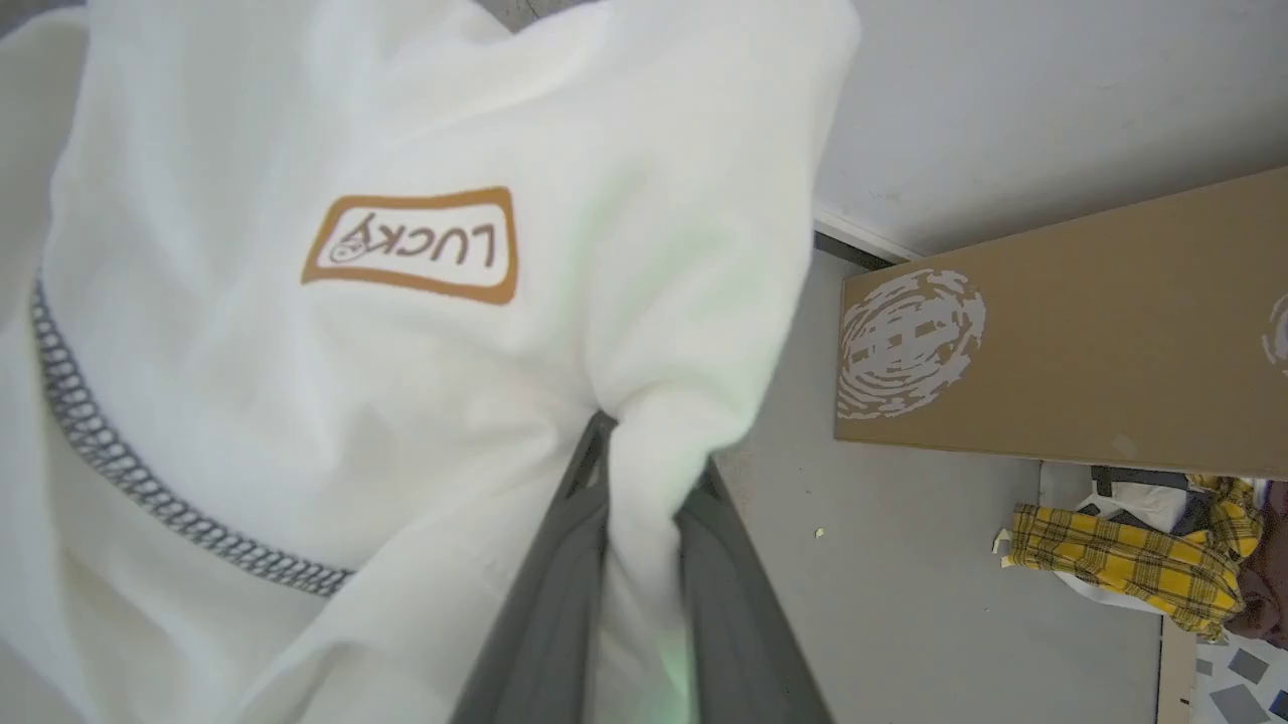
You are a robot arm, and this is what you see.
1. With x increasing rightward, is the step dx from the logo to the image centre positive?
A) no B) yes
A)
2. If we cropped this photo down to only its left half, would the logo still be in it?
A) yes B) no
B)
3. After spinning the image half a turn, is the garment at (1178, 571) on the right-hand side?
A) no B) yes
A)
